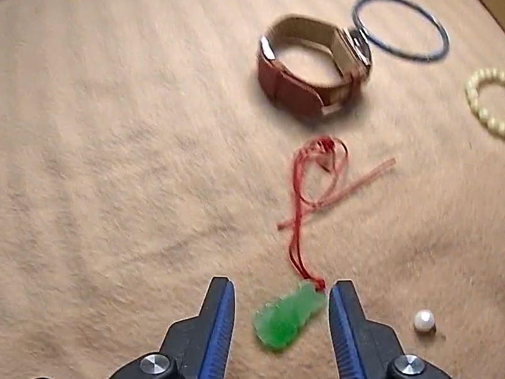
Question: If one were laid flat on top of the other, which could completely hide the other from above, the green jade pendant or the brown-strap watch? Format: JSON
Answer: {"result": "the brown-strap watch"}

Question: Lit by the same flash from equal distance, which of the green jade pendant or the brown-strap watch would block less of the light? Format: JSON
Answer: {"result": "the green jade pendant"}

